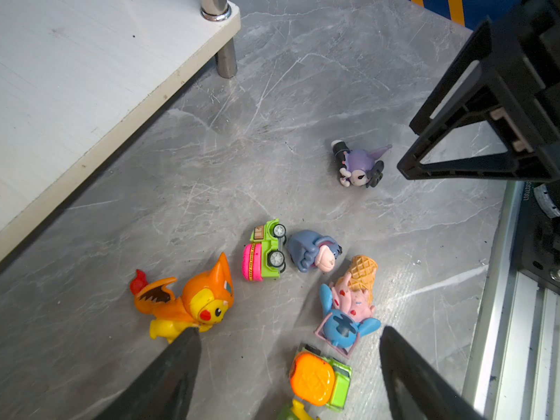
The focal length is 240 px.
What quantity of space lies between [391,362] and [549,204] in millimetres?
300

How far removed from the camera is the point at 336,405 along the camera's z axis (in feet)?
0.540

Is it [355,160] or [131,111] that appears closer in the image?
[131,111]

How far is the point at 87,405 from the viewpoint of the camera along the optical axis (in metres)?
0.182

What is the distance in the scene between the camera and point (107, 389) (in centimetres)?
18.6

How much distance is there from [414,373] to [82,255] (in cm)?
26.0

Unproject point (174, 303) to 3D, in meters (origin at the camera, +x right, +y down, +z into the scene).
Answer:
(-0.077, 0.064, 0.179)

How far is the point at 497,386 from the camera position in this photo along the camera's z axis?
19.8 centimetres

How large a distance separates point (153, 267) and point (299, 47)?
0.314 m

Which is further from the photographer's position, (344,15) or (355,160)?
(344,15)

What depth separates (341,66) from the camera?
316 mm

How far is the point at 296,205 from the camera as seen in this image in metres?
0.244

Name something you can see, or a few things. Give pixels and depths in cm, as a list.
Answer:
- cone [348, 305]: 18.2 cm
- pink-backed green car [264, 250]: 20.4 cm
- orange dragon [187, 298]: 17.5 cm
- grey donkey [312, 250]: 19.7 cm
- orange-topped green car [320, 378]: 16.2 cm

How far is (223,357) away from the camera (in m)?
0.196

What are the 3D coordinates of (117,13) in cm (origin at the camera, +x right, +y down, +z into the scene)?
(-15.4, -17.6, 22.9)

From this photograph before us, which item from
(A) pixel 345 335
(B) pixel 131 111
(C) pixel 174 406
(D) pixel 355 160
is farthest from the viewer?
(D) pixel 355 160

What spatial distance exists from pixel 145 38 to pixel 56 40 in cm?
7.3

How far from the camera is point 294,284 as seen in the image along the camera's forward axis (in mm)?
218
